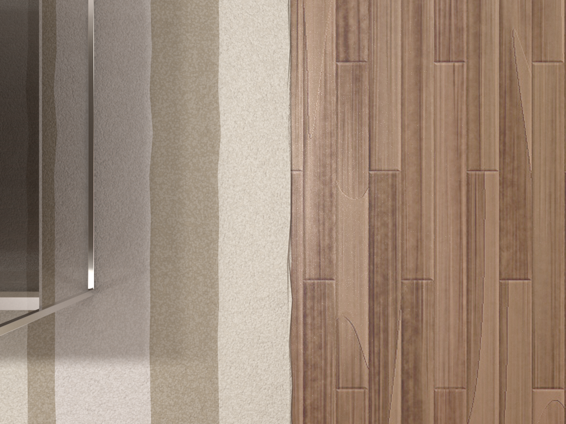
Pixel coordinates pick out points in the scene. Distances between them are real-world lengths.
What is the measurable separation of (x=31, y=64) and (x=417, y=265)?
1019mm

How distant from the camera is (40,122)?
3.36 feet

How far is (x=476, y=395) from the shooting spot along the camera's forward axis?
129 cm

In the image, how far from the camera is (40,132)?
3.35ft

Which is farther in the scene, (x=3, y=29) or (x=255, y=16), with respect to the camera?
(x=255, y=16)

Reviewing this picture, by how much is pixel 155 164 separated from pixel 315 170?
1.37 ft

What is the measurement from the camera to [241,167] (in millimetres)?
1280

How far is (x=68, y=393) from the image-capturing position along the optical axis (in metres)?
1.28

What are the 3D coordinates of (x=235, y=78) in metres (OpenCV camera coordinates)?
(-0.12, -0.35, 1.28)

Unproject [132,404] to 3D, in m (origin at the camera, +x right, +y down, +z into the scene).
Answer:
(-0.39, 0.50, 1.28)

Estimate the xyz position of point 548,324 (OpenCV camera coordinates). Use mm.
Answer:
(697, 295, 1287)

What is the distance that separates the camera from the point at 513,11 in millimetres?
1287

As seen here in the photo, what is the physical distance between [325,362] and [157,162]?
686mm

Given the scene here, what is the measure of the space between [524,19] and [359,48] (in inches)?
17.3

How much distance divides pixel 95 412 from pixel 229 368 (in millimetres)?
366

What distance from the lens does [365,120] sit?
1.29 m

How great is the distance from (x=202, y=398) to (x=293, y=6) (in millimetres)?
1057

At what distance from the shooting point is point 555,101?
1.29 metres

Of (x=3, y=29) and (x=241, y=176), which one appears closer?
(x=3, y=29)

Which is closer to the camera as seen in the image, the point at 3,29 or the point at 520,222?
the point at 3,29

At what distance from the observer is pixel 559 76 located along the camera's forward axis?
1.29 m
